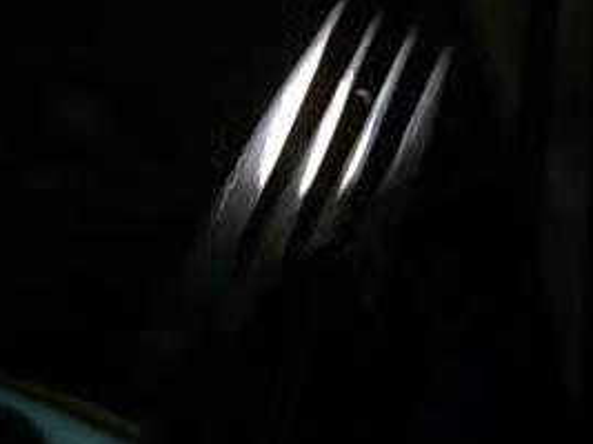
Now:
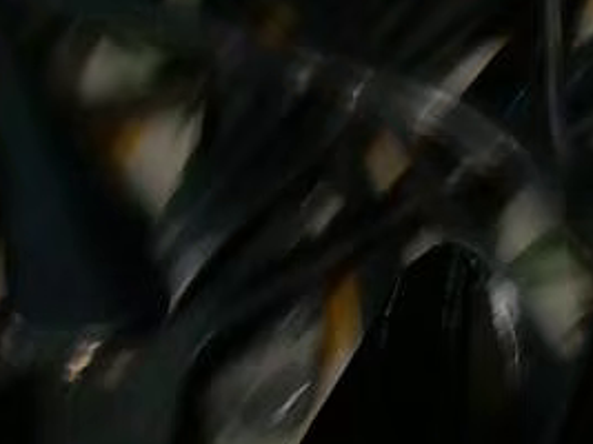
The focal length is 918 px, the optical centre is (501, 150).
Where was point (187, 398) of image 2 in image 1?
out of view
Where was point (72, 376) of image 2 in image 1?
out of view
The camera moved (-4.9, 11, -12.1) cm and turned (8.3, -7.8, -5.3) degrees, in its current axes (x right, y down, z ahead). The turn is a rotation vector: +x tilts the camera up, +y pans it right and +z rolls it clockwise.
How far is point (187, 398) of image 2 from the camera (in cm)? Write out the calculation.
Match in image 1: out of view, so can't triangulate
Depth by eye ≈ 11.4 cm
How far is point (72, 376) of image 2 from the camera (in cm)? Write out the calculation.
Match in image 1: out of view, so can't triangulate
Depth by eye ≈ 11.6 cm
